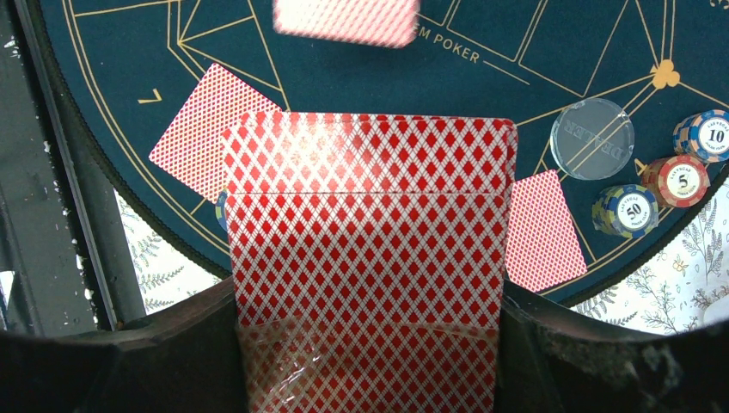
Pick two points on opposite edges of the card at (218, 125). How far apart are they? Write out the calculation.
Real size ≈ 8.8 cm
Edge pixels: (180, 181), (247, 84)
Size in pixels = sqrt((247 - 180)^2 + (181 - 84)^2) = 118 px
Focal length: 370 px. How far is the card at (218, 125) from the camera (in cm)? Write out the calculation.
Distance from the camera = focal length * real size / size in pixels = 370 * 8.8 / 118 = 27.6 cm
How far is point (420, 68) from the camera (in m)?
0.29
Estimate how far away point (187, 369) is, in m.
0.07
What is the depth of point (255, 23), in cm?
27.9
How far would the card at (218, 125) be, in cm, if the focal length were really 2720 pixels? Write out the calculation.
Distance from the camera = focal length * real size / size in pixels = 2720 * 8.8 / 118 = 202.8 cm
